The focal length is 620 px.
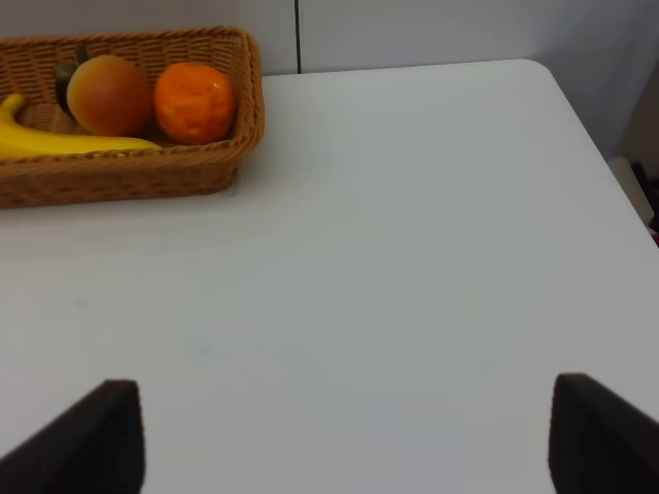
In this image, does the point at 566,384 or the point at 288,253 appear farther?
the point at 288,253

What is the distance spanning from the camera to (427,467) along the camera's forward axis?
35.6cm

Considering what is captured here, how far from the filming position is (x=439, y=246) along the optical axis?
18.69 inches

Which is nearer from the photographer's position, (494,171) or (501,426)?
(501,426)

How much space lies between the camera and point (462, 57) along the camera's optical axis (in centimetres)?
64.9

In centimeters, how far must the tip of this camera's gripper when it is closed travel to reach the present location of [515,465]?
27.4

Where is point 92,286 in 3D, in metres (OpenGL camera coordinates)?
(-0.169, -0.025, -0.449)

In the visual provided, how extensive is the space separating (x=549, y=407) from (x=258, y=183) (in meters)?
0.286

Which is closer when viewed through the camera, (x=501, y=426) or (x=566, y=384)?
(x=566, y=384)

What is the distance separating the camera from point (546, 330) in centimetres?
42.0

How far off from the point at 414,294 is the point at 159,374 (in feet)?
0.595

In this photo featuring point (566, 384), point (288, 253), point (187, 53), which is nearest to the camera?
point (566, 384)

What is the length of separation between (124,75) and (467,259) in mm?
310

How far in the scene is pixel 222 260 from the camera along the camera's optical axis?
465 mm

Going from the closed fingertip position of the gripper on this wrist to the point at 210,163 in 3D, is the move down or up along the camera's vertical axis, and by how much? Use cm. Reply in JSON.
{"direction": "up", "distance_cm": 9.6}

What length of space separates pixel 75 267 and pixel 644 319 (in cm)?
40.5

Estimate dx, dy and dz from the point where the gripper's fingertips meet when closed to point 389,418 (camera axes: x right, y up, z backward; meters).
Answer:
(0.033, -0.071, -0.257)

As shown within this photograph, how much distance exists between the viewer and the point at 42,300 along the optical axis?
44.1cm

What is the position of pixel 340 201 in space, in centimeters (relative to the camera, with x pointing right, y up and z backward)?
(1.1, 4.1, -51.0)

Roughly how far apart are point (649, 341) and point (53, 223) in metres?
0.444

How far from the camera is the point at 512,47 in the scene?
643 millimetres

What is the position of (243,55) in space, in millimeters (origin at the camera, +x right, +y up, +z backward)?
(-76, 177, -561)

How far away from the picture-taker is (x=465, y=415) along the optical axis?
37.8cm

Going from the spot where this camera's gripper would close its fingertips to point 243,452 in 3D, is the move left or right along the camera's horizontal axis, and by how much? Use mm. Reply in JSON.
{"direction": "left", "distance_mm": 54}

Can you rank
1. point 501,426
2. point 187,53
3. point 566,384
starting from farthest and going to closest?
point 187,53, point 501,426, point 566,384

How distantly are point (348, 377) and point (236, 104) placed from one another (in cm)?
27.8

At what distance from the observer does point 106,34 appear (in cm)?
57.7
